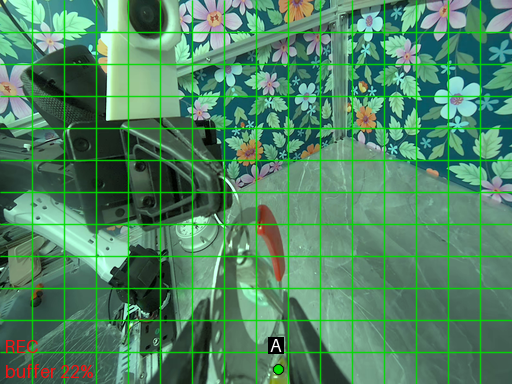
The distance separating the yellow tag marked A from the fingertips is 1.3 inches.
